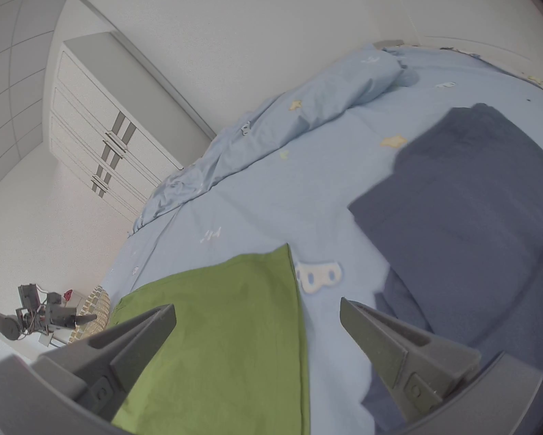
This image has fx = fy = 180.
1. What distance separates the surface at [240, 127] from the camera (centimetres)?
53.6
2. What distance separates the surface at [187, 325] from the camera (centimetres)?
17.8
3. What distance separates the surface at [388, 113] from the camera (centimetres)?
25.3
4. What distance separates the surface at [132, 286] from the camera (centimetres)?
40.6
5. What distance separates the surface at [331, 254] from the camera (centimetres)?
16.7
6. What distance separates the surface at [106, 248] from the camera (centimetres)?
197.1
